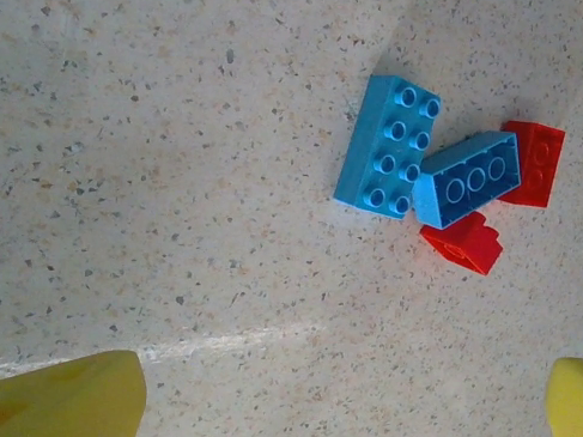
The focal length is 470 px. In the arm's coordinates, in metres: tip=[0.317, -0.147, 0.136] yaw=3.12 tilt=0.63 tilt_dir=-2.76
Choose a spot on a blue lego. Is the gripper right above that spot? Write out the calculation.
Blue lego: pixel (398, 114)
Going straight down, the gripper lands at: (180, 232)
Offset right in the picture ≈ 0.097 m
Offset up in the picture ≈ 0.046 m
Picture right, in the arm's axes = (cos(yaw), sin(yaw)) = (cos(3.12), sin(3.12)) = (-1.000, 0.022)
Picture up, in the arm's axes = (-sin(yaw), cos(yaw)) = (-0.022, -1.000)
Move = offset right × picture right + offset up × picture up = 0.097 × (-1.000, 0.022) + 0.046 × (-0.022, -1.000) = (-0.098, -0.044) m
Goal = tip + move = (0.317, -0.147) + (-0.098, -0.044) = (0.219, -0.191) m
Length of the move = √((-0.098)² + (-0.044)²) = 0.107 m
Lined up (within 0.02 m)? 0.107 ≥ 0.02, so no
